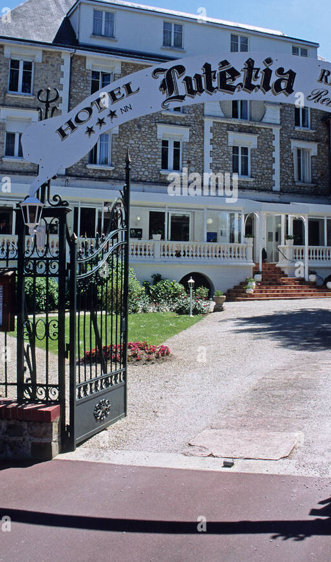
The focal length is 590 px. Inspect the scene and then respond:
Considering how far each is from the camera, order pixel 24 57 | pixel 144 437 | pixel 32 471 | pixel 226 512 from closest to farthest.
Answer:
pixel 226 512, pixel 32 471, pixel 144 437, pixel 24 57

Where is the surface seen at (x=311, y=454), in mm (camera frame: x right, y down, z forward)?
(1531, 1797, 6321)

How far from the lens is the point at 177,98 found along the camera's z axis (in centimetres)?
678

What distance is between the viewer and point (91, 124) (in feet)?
22.9

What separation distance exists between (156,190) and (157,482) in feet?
71.6

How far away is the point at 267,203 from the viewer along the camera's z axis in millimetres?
26148

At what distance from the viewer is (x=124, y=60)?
2533 centimetres

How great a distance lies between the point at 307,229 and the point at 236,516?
2393 cm

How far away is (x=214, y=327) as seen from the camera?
16.0 meters

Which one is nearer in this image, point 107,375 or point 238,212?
point 107,375

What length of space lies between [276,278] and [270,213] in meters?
3.16

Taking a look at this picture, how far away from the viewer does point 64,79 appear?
81.1 feet

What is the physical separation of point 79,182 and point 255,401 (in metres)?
18.3

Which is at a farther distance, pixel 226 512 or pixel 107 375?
pixel 107 375

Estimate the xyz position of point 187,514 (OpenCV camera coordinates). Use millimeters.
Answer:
(187, 1834, 4930)

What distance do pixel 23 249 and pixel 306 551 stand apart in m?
4.13

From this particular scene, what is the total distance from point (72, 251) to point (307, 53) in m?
27.3

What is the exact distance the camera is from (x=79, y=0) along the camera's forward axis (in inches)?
1000

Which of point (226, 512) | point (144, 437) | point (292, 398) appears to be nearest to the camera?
point (226, 512)

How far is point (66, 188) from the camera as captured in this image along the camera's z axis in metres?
23.8

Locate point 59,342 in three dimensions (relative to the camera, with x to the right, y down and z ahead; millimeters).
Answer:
(-1091, 624, 6325)

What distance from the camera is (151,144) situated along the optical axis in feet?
87.3

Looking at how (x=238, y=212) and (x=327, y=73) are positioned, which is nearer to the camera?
(x=327, y=73)
